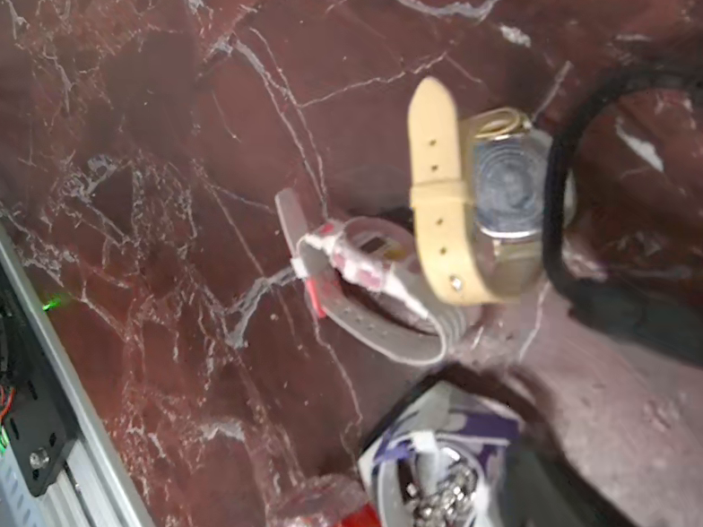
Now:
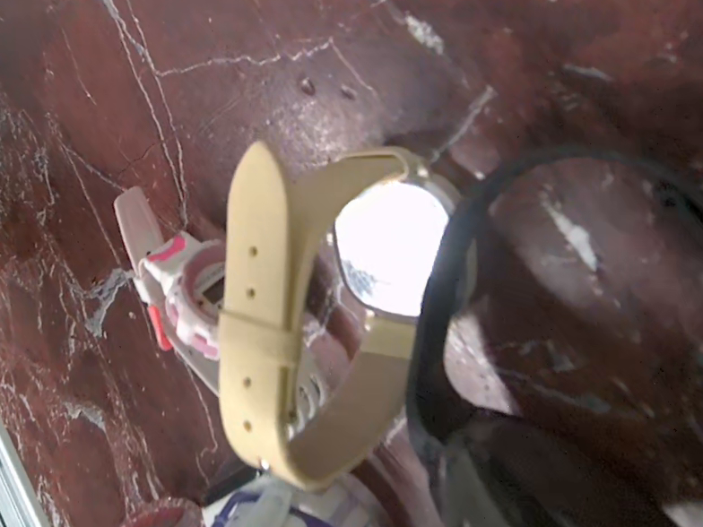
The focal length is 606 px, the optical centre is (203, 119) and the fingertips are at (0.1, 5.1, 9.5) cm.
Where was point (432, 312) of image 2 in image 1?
[550, 201]
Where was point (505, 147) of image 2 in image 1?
[583, 99]
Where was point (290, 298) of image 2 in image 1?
[463, 165]
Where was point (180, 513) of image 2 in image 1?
[329, 484]
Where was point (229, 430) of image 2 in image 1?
[426, 263]
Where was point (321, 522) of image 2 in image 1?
[477, 414]
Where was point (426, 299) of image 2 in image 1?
[546, 194]
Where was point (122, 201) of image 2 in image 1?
[280, 198]
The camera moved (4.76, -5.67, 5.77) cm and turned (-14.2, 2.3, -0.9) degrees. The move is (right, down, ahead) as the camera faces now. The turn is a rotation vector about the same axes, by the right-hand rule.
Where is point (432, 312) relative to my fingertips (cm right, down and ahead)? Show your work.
In image 1: (550, 201)
Lens distortion: small
Without the rotation = (550, 201) rotated by (14.2, -2.3, 0.9) degrees = (517, 55)
Parallax in y = 55 - 312 = -257 px
Pixels from centre = 55 - 119 = -64 px
Depth = (focal length × move down - pixels from centre × move ahead) / parallax = (606 × (-5.67) - (-64) × 5.77) / (-257) = (-3436.02 - (-369.28)) / (-257) = -3066.74 / (-257) = 11.9 cm
Right of the camera ≈ 4.5 cm
Down from the camera ≈ 3.5 cm
Offset = (right, down, depth) - fingertips = (4.5, 3.5, 11.9) - (0.1, 5.1, 9.5) = (4.4, -1.6, 2.4) cm
Would the fingertips close on that exact spot? no
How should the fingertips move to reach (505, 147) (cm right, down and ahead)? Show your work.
In image 1: (583, 99)
Lens distortion: small
Without the rotation = (583, 99) rotated by (14.2, -2.3, 0.9) degrees = (565, -47)
Parallax in y = -47 - 147 = -194 px
Pixels from centre = -47 - 119 = -166 px
Depth = (focal length × move down - pixels from centre × move ahead) / parallax = (606 × (-5.67) - (-166) × 5.77) / (-194) = (-3436.02 - (-957.82)) / (-194) = -2478.2 / (-194) = 12.8 cm
Right of the camera = (x - centre x) × depth / focal length = (505 - 203) × 12.8 / 606 = 6.4 cm
Down from the camera = (y - centre y) × depth / focal length = (147 - 119) × 12.8 / 606 = 0.6 cm
Offset = (right, down, depth) - fingertips = (6.4, 0.6, 12.8) - (0.1, 5.1, 9.5) = (6.3, -4.5, 3.3) cm
Would the fingertips close on that exact spot? no
